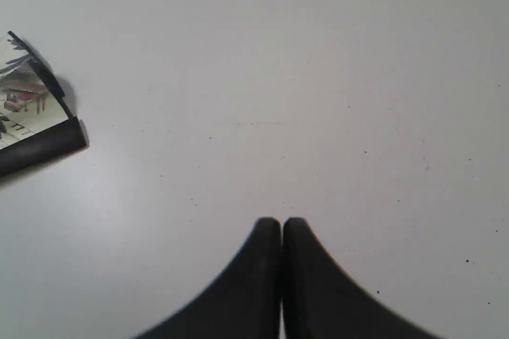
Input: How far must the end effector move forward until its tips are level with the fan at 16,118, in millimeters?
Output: 270 mm.
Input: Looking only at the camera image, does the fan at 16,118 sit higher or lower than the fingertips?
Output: Higher.
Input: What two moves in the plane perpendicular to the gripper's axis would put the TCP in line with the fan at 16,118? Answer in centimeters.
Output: Left by 23.5 cm / down by 3.7 cm.
